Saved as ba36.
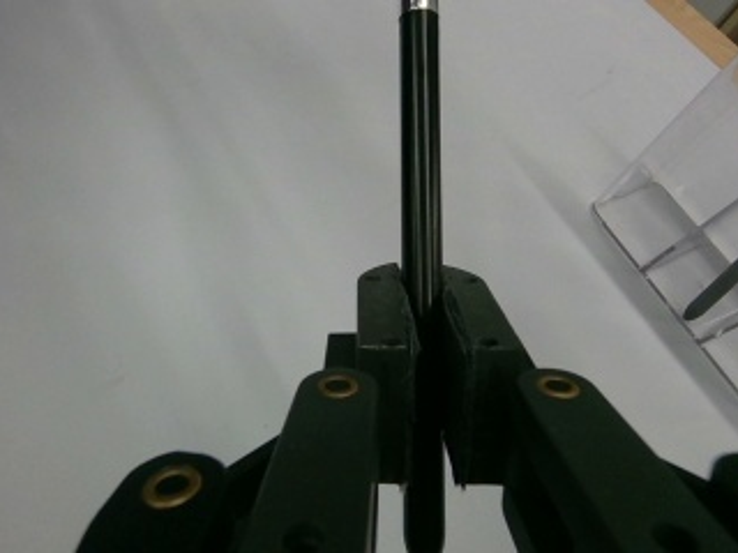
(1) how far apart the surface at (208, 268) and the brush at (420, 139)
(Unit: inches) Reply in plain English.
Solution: 5.5 inches
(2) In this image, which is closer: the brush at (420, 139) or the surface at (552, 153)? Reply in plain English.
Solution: The brush at (420, 139) is the nearer one.
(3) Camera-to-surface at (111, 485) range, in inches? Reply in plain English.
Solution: It's about 6.2 inches away.
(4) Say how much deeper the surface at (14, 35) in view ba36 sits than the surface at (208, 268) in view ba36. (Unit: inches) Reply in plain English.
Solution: About 1.4 inches.
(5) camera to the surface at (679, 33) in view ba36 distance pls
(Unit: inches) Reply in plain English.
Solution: I'd estimate 14.6 inches.
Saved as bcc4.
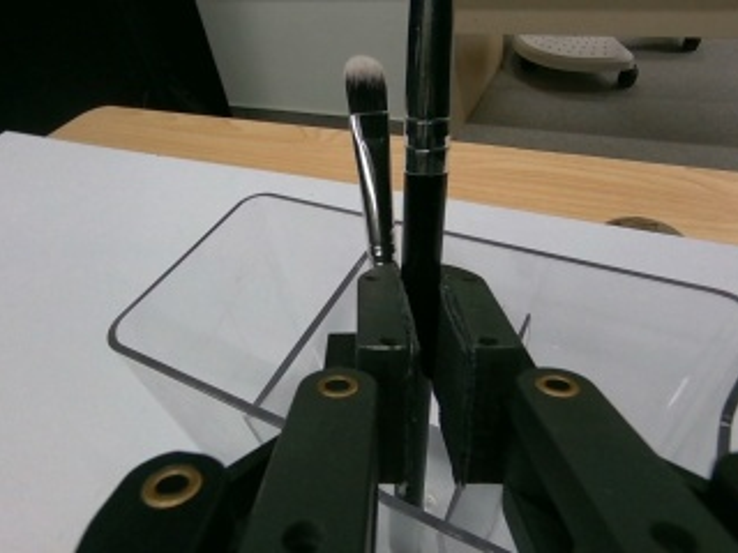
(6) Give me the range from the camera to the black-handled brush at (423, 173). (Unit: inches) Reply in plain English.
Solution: Roughly 3.5 inches from the viewpoint.
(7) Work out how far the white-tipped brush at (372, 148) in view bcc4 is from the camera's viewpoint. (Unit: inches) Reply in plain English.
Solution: Depth: 4.0 inches.
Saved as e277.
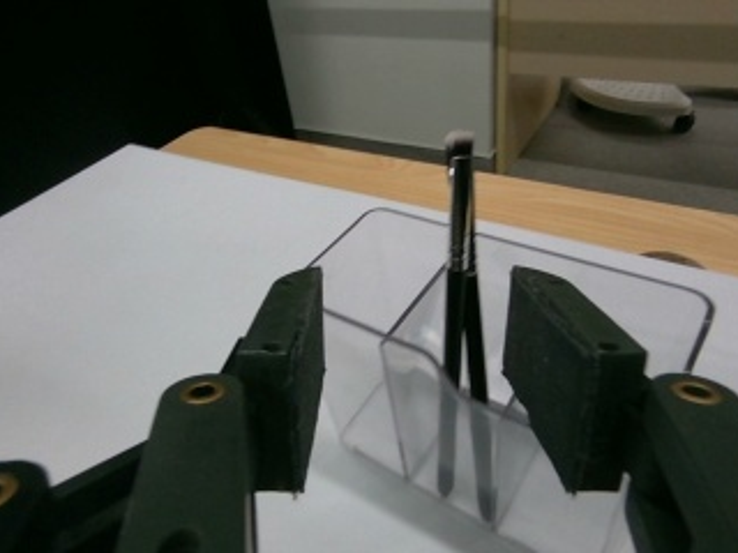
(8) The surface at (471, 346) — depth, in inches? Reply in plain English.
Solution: That's 7.4 inches.
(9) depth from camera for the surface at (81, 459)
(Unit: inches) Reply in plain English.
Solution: About 10.2 inches.
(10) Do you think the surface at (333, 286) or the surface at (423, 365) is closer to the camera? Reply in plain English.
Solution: Closer: the surface at (423, 365)
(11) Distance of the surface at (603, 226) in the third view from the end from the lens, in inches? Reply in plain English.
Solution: 10.1 inches or so.
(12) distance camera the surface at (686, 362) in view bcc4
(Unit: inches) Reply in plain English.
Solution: 4.3 inches or so.
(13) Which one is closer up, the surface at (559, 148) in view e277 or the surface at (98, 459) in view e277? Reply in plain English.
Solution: Should be the surface at (98, 459) in view e277.
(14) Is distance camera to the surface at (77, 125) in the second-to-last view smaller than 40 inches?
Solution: Yes.
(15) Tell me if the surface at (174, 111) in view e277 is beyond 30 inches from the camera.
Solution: Yes.
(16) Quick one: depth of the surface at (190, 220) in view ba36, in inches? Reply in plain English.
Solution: It's about 8.2 inches away.
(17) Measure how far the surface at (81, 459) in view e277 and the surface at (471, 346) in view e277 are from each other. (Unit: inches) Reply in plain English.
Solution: It comes to 8.3 inches.
